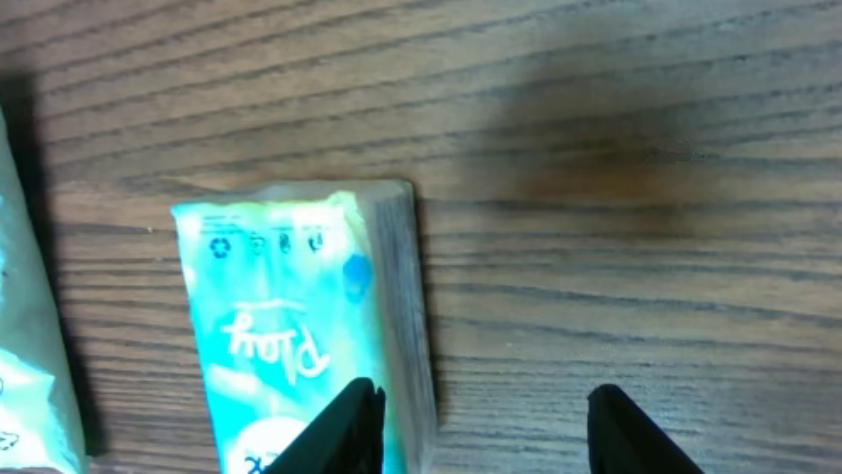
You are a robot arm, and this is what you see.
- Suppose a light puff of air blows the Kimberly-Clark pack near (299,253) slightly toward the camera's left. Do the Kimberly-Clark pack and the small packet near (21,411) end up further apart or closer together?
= closer together
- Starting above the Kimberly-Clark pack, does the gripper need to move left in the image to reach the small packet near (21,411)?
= yes
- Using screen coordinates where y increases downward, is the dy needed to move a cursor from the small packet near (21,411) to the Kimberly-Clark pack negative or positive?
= negative
